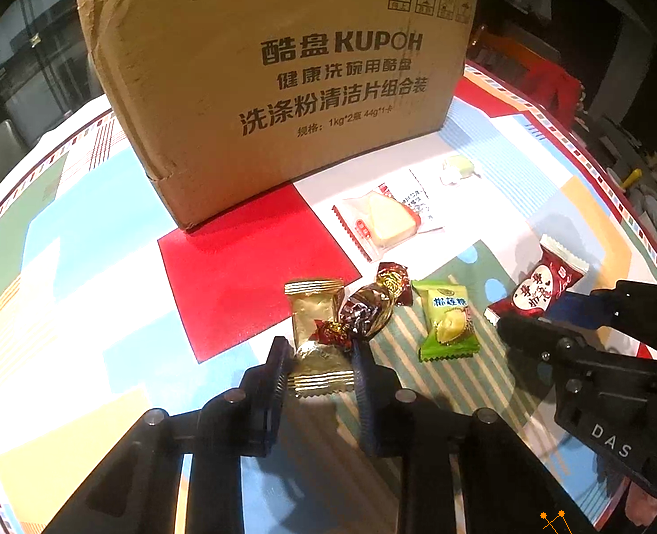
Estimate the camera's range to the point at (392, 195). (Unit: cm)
approximately 16 cm
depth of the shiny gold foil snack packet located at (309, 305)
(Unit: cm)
approximately 13 cm
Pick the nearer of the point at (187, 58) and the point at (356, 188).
the point at (187, 58)
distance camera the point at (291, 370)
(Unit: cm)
approximately 11 cm
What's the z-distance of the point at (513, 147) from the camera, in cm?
approximately 22 cm
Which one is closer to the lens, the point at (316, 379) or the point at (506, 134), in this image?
the point at (316, 379)
